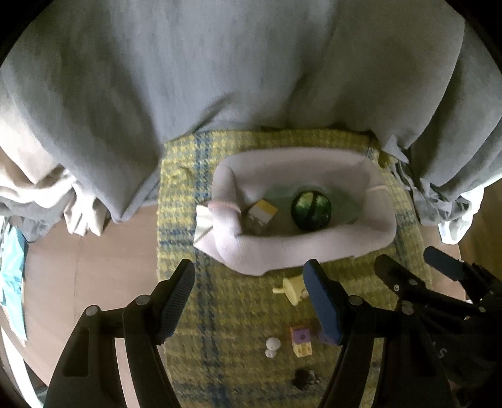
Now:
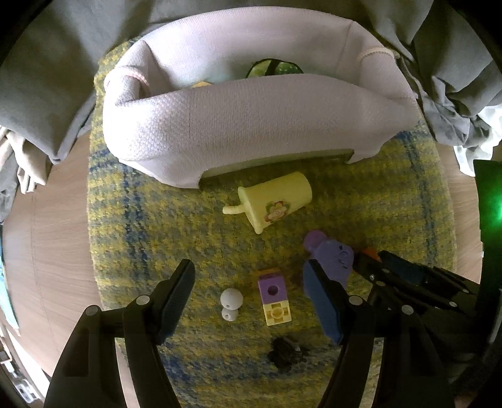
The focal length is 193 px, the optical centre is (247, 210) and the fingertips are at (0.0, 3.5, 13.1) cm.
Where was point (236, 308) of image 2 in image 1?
[276, 348]
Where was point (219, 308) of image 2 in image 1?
[263, 350]
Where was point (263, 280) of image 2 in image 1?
[296, 331]
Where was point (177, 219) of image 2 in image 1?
[239, 293]
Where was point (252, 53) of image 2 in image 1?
[297, 180]
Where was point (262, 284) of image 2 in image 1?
[295, 333]
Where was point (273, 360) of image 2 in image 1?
[295, 384]
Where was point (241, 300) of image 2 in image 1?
[279, 344]
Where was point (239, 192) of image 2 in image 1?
[284, 281]
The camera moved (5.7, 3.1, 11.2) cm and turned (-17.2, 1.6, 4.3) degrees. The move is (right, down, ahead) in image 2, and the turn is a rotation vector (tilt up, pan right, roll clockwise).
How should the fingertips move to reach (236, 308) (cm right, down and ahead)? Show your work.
Same point in image 1: (276, 348)
Lens distortion: too large to triangulate
Estimated depth: about 15.9 cm
Right of the camera: about -1.0 cm
Down from the camera: about 8.8 cm
From the fingertips = (right, down, depth) - fingertips = (-1.0, 8.8, 15.9) - (0.0, 3.5, 13.1) = (-1.0, 5.3, 2.8) cm
Between the fingers? no
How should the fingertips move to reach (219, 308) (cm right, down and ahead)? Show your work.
Same point in image 1: (263, 350)
Lens distortion: too large to triangulate
Estimated depth: about 17.4 cm
Right of the camera: about -2.8 cm
Down from the camera: about 9.7 cm
From the fingertips = (right, down, depth) - fingertips = (-2.8, 9.7, 17.4) - (0.0, 3.5, 13.1) = (-2.8, 6.2, 4.3) cm
Between the fingers? no
